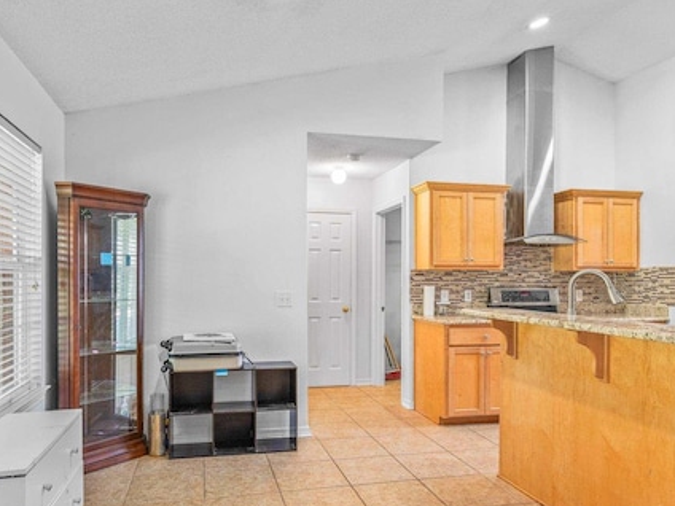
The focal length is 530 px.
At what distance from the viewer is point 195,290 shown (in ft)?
12.8

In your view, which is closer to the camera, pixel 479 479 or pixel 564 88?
pixel 479 479

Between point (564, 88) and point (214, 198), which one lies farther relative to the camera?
point (564, 88)

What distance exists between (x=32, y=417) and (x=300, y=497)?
5.03ft

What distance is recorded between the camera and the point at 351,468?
344 centimetres

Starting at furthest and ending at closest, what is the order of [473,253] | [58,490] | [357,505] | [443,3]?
[473,253], [443,3], [357,505], [58,490]

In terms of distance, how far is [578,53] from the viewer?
18.0 feet

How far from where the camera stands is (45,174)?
3.33 meters

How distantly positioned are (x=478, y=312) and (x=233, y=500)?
5.77 ft

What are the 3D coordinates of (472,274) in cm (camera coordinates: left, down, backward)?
(-132, 22, -529)

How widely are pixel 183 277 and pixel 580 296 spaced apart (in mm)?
4049

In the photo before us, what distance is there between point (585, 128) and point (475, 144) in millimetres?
1328

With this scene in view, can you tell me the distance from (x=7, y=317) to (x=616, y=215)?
5.33 m

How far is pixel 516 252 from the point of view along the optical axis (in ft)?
18.0

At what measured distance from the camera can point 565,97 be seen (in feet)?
18.8

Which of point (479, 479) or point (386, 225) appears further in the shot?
point (386, 225)

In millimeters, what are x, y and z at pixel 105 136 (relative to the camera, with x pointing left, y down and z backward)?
(1680, -843, -3789)

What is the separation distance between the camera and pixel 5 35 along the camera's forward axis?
2551mm

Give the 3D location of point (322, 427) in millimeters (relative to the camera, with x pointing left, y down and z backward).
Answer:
(132, 1490, -4422)

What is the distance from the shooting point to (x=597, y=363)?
254 cm

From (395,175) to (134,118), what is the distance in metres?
2.71

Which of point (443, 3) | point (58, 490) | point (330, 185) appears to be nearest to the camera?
point (58, 490)

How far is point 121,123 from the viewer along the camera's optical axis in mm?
3826
